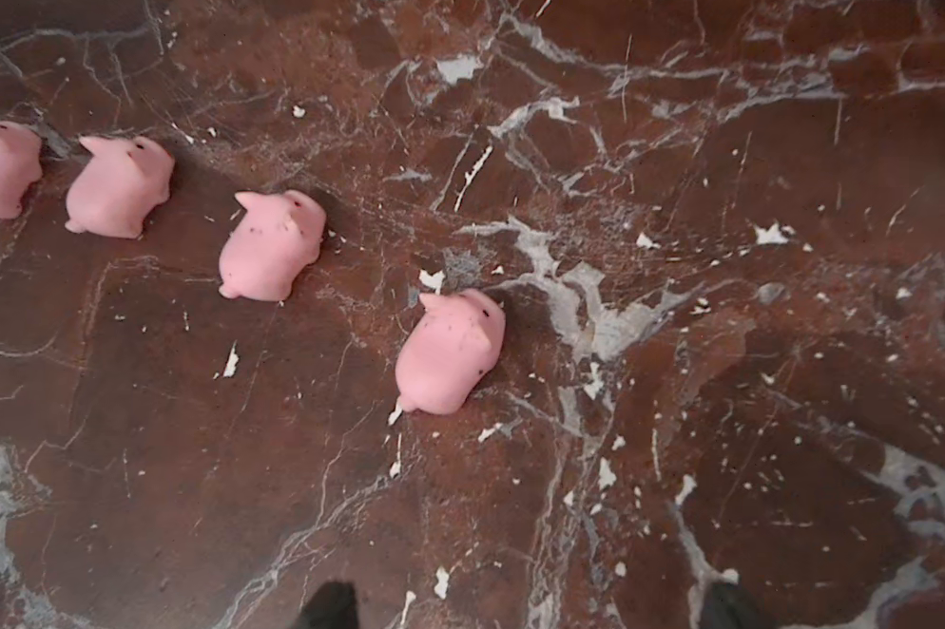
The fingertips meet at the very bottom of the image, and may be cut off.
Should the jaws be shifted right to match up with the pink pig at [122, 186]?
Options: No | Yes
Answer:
No
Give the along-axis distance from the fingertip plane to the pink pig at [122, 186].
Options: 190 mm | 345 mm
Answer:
190 mm
